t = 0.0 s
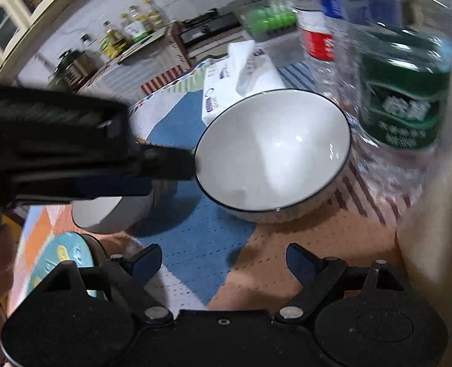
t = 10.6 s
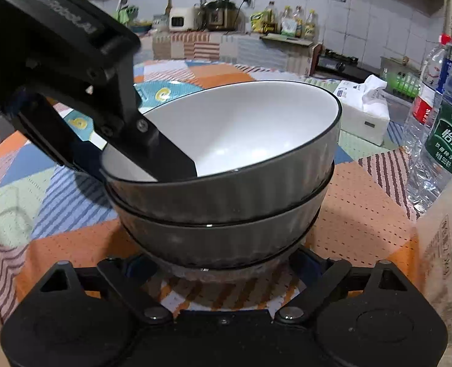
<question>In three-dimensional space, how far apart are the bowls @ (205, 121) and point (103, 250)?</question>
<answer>0.122 m</answer>
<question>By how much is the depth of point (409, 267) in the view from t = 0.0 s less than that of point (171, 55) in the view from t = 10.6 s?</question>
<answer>1.272 m</answer>
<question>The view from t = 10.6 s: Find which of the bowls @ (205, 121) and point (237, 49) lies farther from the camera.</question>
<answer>point (237, 49)</answer>
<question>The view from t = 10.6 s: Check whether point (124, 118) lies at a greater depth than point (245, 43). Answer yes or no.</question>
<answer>no</answer>
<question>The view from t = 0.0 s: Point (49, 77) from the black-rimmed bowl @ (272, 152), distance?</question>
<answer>1.859 m</answer>
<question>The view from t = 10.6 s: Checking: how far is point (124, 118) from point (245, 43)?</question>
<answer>1.335 m</answer>
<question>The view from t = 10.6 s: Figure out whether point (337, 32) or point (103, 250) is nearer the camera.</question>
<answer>point (103, 250)</answer>
